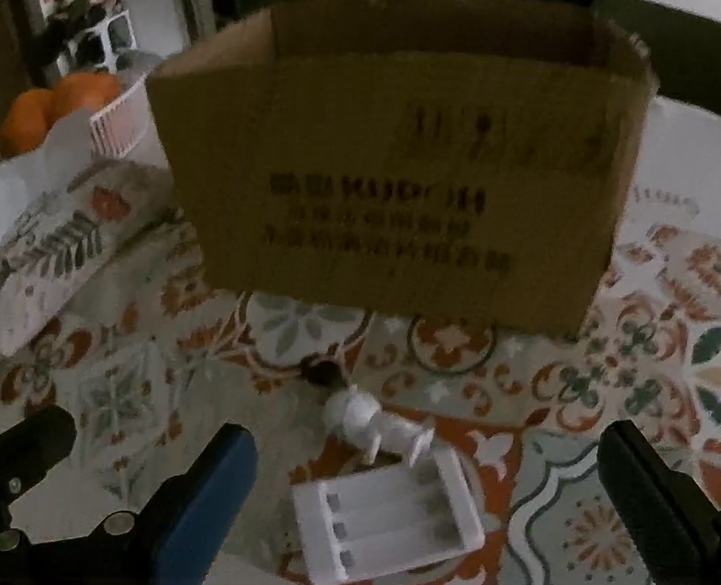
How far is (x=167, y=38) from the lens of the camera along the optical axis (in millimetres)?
1543

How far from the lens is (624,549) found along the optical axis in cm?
15.2

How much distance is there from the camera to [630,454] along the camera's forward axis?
82 millimetres

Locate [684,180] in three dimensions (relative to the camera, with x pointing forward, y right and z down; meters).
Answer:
(0.331, 0.293, -0.107)

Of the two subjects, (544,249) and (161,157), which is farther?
(161,157)

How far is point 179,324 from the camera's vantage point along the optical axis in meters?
0.29

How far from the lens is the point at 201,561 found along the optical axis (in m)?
0.08

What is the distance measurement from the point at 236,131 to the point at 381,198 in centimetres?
7.5

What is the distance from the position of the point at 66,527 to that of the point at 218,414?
12.0 centimetres

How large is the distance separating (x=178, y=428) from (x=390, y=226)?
15.8cm

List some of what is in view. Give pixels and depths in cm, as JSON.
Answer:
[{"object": "small white figurine", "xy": [366, 420], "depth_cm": 19.7}, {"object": "white battery holder tray", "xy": [386, 518], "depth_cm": 17.7}, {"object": "open cardboard box", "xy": [410, 183], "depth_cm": 19.0}]

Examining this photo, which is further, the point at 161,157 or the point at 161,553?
the point at 161,157

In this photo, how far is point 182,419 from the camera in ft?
0.77

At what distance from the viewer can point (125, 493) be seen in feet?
0.68

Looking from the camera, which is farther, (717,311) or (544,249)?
(717,311)

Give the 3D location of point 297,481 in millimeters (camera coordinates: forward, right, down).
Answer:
(203, -32, 89)

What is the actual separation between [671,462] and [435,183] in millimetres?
177

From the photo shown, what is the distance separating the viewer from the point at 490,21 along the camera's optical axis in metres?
0.24
